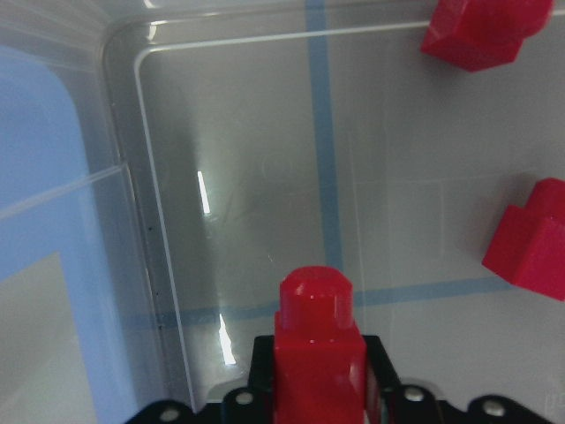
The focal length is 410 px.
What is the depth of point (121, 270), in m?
0.21
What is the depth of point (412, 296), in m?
0.24
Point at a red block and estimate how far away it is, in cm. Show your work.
Location: (320, 348)
Edges: (274, 345), (365, 345)
Span in pixels = 365 - 274 = 91 px
Real span ≈ 3.0 cm
Depth = focal length · real span / span in pixels = 410 · 3.0 / 91 = 13.5 cm
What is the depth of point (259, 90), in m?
0.21
